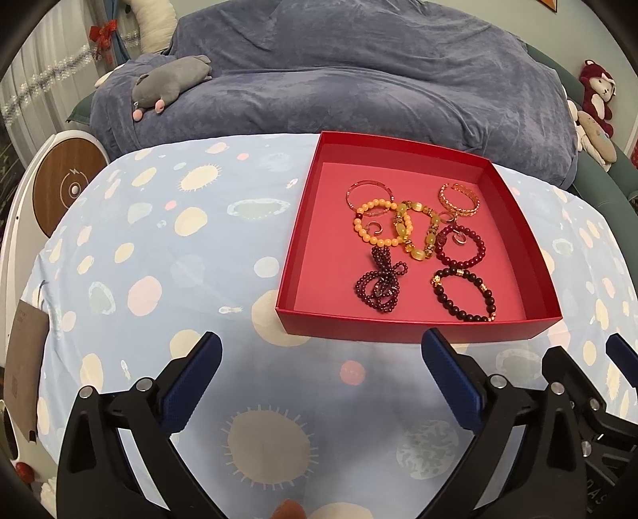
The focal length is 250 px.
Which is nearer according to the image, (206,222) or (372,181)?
(206,222)

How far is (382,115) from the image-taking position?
66.9 cm

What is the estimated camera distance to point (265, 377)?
0.17 meters

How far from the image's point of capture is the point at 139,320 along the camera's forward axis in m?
0.19

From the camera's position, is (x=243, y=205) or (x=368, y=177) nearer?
(x=243, y=205)

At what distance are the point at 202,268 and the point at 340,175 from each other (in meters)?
0.20

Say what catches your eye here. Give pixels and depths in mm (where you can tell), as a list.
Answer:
- spotted cloth (160, 260): 230 mm
- small ring (375, 228)
- yellow-green bead bracelet (415, 234)
- red tray (415, 325): 142 mm

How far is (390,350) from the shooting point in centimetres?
17.8

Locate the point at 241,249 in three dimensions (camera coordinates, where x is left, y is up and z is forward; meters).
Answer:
(0.078, 0.010, 0.237)

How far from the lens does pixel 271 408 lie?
15.3 centimetres

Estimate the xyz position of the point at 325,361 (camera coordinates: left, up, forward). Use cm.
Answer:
(-0.5, -7.7, 17.5)

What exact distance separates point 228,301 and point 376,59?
45.04 inches

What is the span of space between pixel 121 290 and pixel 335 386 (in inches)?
9.62

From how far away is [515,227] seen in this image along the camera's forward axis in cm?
21.2

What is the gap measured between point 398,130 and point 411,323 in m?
0.74

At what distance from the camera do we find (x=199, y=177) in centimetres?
31.6

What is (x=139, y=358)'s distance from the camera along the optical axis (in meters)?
0.17

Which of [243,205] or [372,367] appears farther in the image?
[243,205]
